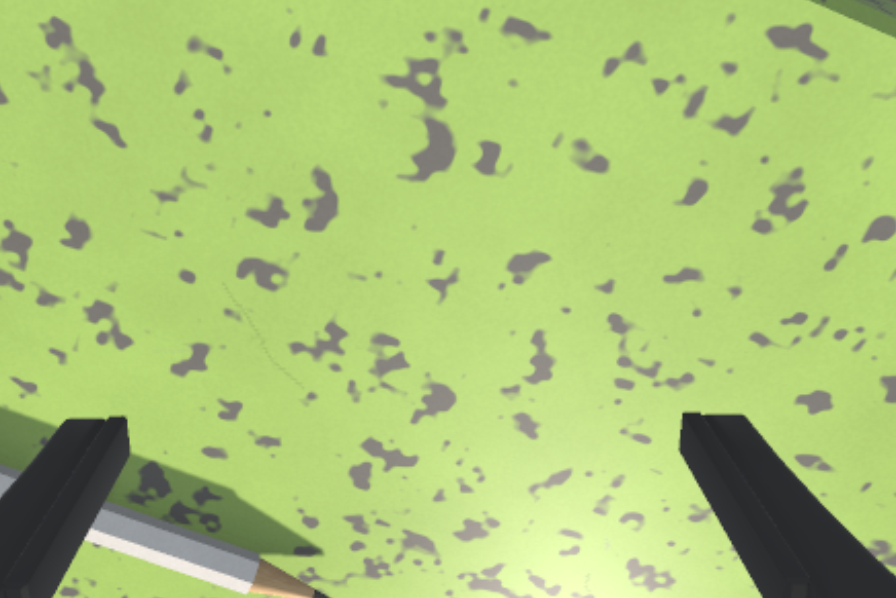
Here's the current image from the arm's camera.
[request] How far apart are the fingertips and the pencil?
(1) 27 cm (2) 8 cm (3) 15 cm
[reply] 2
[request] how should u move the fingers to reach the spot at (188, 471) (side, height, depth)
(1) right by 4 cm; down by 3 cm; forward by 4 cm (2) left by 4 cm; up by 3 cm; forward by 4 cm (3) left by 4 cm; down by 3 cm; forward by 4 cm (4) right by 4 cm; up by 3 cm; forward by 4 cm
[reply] 3
